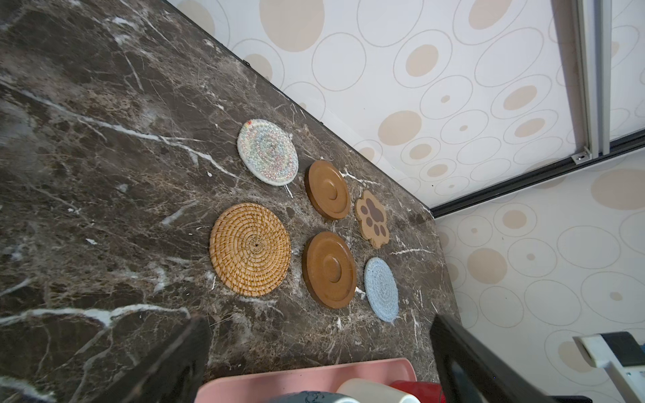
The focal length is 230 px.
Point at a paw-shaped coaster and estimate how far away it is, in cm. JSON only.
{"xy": [370, 212], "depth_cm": 49.7}
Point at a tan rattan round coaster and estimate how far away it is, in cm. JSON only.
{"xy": [249, 249], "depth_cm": 27.1}
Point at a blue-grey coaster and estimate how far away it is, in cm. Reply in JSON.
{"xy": [381, 290], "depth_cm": 42.5}
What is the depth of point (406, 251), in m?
0.568
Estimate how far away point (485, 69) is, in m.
0.443
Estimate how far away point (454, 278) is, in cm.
76.8
